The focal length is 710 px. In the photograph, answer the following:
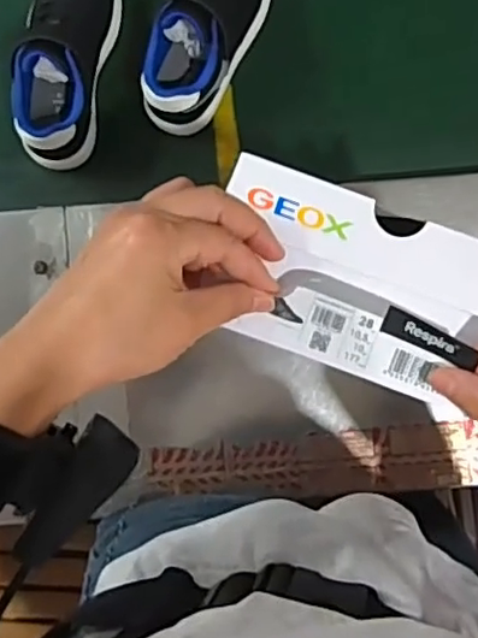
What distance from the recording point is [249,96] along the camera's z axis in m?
0.64

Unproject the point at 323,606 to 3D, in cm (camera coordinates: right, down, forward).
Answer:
(3.9, 13.0, 34.5)

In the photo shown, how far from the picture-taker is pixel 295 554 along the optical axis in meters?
0.40

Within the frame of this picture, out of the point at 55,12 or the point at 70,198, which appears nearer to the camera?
the point at 55,12

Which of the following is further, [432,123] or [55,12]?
[432,123]

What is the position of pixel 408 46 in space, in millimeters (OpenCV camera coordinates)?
(164, -265, 663)

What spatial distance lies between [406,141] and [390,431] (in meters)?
0.26

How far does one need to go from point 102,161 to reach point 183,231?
1.106 ft

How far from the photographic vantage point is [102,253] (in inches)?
12.87

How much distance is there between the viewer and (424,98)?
2.154 ft

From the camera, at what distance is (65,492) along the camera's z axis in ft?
1.15

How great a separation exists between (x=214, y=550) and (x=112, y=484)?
9.9 cm

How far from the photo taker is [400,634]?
0.27 meters

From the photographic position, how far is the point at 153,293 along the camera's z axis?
13.02 inches

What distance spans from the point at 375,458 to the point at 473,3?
45.0 centimetres

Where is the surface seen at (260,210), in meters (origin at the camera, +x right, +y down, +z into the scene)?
(0.012, -0.060, 0.381)

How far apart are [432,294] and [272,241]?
0.09 meters

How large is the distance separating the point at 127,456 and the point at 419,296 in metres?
0.17

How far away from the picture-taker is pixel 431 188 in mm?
637

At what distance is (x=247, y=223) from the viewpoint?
14.48 inches
